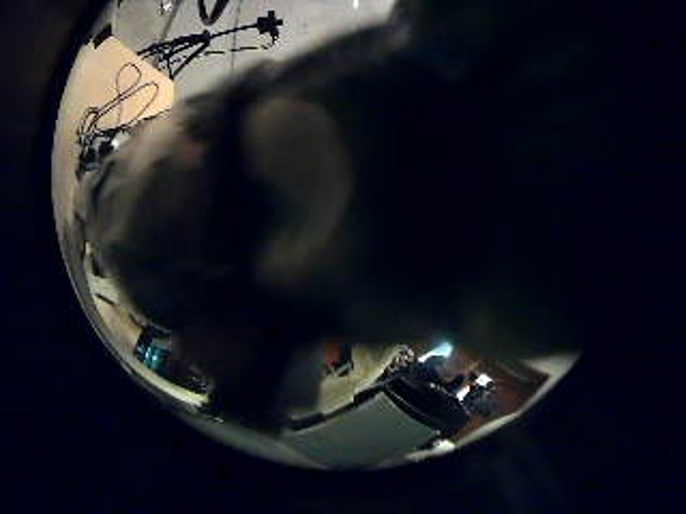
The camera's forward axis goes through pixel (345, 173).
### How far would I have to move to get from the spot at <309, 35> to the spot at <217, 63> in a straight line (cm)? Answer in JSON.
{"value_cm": 72.1}

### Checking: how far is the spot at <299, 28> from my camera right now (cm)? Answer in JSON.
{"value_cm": 96.6}

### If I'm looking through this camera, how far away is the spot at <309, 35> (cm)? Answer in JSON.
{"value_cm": 99.4}

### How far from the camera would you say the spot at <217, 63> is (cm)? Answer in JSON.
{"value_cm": 80.5}

